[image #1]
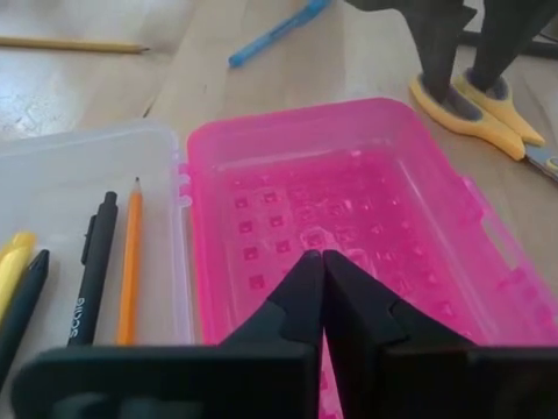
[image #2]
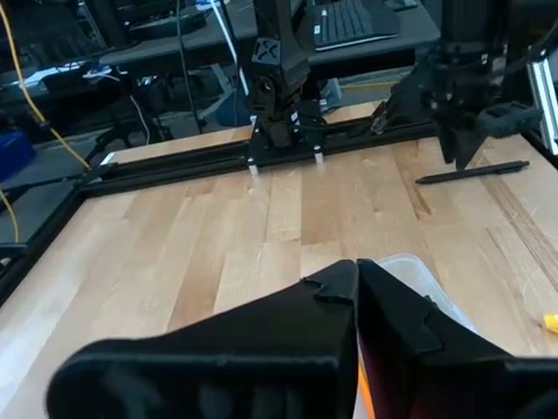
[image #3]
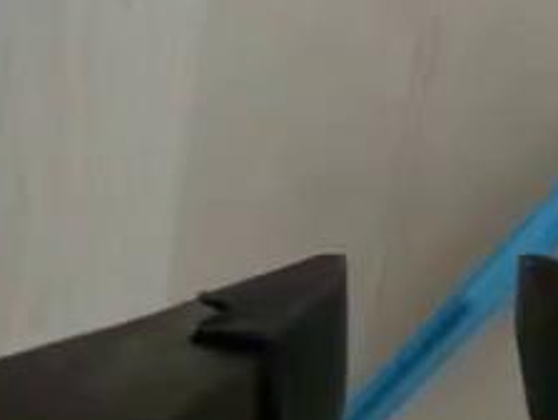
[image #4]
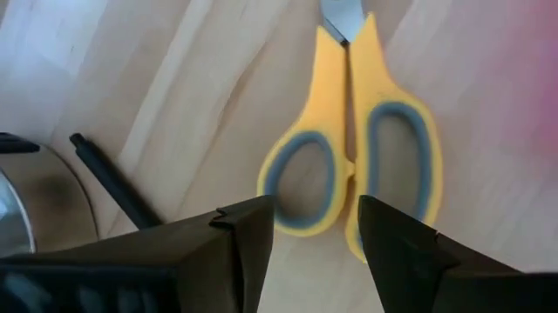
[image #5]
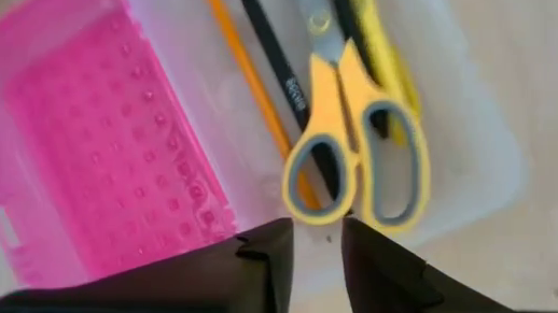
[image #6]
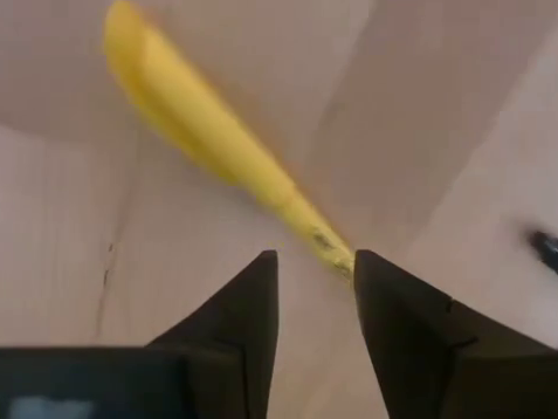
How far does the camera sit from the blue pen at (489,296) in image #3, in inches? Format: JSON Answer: {"estimate_in": 6.0}
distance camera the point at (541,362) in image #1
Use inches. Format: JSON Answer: {"estimate_in": 1.3}
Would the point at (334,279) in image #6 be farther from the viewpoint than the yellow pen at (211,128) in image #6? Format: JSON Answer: {"estimate": true}
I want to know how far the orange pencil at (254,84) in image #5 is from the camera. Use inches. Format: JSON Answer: {"estimate_in": 8.0}
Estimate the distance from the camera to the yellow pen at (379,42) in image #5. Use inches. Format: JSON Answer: {"estimate_in": 7.3}
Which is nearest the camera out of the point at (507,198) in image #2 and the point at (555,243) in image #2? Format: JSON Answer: {"estimate": "point at (555,243) in image #2"}
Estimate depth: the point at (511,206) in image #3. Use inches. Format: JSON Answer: {"estimate_in": 6.0}
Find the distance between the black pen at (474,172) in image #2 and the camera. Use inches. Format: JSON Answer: {"estimate_in": 18.7}
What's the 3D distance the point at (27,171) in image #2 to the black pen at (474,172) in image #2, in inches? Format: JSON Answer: {"estimate_in": 142.0}
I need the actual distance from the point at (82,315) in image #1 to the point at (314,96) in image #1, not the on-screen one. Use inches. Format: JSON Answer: {"estimate_in": 8.1}
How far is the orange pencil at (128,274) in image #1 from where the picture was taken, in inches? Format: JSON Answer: {"estimate_in": 7.3}
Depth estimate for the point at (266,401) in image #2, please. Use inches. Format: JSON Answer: {"estimate_in": 1.4}
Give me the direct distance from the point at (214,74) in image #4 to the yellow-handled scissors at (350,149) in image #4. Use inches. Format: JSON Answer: {"estimate_in": 2.9}
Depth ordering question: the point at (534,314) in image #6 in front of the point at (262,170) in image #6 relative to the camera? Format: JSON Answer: {"estimate": false}
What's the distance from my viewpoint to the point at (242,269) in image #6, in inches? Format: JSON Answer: {"estimate_in": 3.5}
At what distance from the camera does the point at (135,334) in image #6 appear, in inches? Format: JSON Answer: {"estimate_in": 5.1}
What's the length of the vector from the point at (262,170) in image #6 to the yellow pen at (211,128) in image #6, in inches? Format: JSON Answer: {"estimate_in": 0.7}
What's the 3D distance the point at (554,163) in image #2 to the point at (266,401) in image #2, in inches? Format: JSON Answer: {"estimate_in": 22.0}
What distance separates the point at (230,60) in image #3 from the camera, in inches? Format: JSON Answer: {"estimate_in": 6.6}
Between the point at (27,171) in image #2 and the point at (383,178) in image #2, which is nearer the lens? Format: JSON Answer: {"estimate": "point at (383,178) in image #2"}
